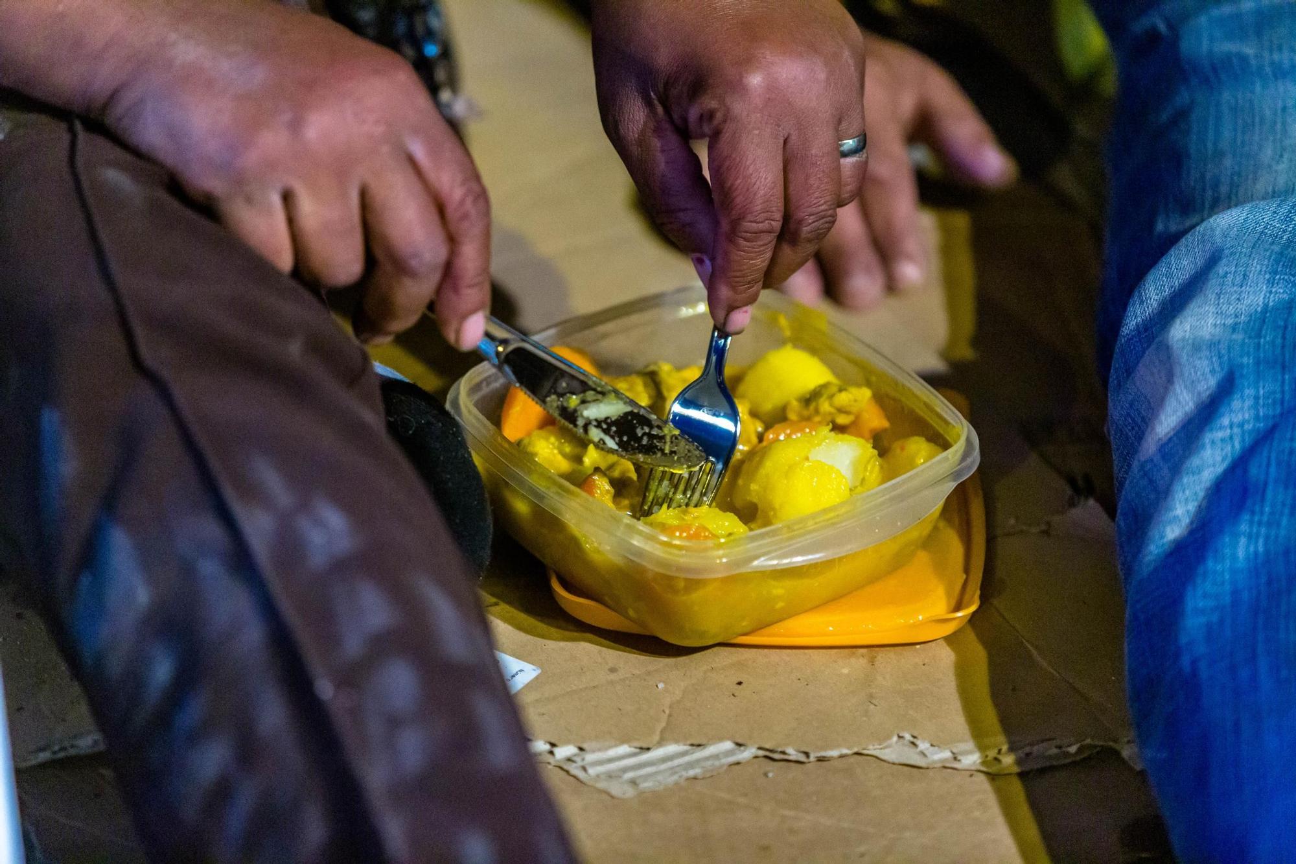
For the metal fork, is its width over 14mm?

Yes.

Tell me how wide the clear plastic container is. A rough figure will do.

159mm.

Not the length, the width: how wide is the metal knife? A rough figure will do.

18mm.

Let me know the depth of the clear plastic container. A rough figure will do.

552mm.

